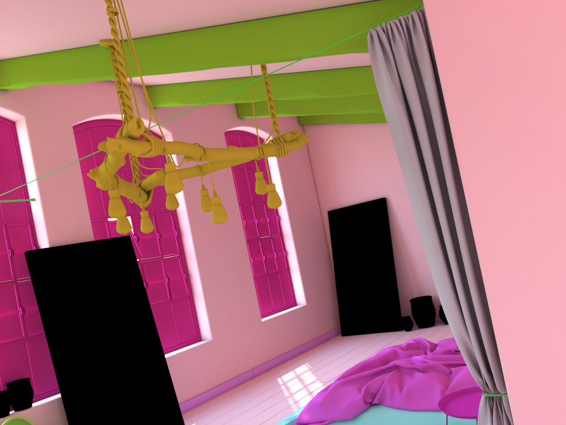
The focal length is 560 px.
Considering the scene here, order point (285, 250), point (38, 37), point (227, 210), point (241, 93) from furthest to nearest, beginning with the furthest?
1. point (285, 250)
2. point (227, 210)
3. point (241, 93)
4. point (38, 37)

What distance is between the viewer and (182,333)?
24.1 feet

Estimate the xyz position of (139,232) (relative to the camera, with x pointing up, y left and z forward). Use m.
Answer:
(-0.25, 1.80, 7.10)

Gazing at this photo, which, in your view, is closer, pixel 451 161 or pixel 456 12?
pixel 456 12

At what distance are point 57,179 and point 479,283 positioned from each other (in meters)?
4.72

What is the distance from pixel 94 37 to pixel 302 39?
1867 mm

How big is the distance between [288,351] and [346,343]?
99 centimetres

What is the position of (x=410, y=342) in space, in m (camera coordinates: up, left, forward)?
(-1.36, -1.33, 5.81)

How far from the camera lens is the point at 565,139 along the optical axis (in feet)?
8.14

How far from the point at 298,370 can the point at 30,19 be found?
5559 millimetres

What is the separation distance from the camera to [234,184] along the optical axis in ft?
28.9

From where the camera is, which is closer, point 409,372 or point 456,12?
point 456,12

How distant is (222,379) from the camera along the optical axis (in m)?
7.44

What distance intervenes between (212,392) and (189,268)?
165 centimetres

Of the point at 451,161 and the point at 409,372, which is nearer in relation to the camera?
the point at 451,161

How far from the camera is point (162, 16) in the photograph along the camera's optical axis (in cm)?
379

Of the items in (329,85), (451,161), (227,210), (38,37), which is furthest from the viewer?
(227,210)

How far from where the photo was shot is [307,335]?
919 cm

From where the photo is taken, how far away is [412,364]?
5.29 metres

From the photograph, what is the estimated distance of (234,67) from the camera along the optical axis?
19.0 ft

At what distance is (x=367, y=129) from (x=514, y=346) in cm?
728

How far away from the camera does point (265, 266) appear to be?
8985mm

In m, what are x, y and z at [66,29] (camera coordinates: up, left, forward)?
(1.35, 1.60, 4.24)
